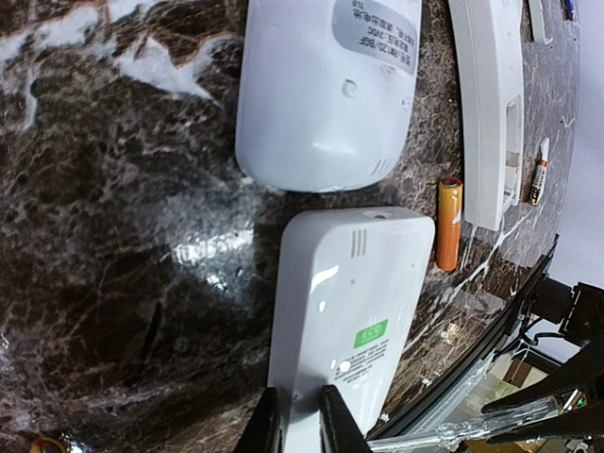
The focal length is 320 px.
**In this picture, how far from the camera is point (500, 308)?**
29.4 cm

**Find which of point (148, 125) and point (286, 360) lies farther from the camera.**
point (286, 360)

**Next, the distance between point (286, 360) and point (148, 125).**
6.9 cm

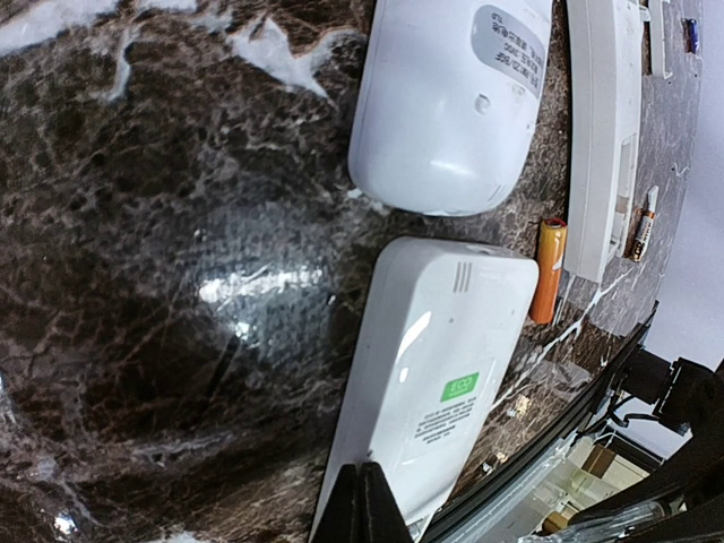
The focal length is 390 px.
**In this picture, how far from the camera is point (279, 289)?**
7.6 cm

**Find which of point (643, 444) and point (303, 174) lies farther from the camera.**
point (643, 444)

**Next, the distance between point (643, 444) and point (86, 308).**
86.7 cm

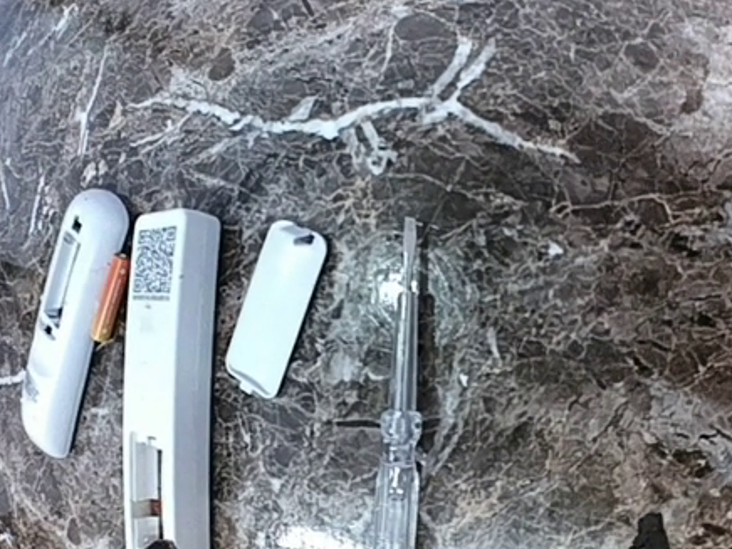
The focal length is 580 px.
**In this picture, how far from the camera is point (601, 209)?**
14.6 cm

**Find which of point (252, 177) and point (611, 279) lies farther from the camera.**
point (252, 177)

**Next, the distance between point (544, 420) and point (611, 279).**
4.2 cm

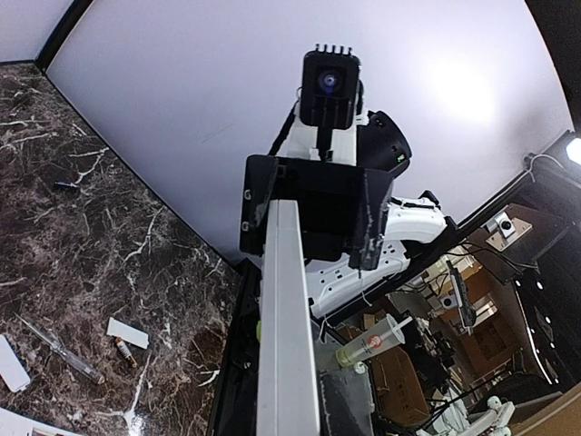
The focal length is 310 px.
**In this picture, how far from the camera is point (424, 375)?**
269.6 cm

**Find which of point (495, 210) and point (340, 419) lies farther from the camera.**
point (495, 210)

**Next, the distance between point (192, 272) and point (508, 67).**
82.2 cm

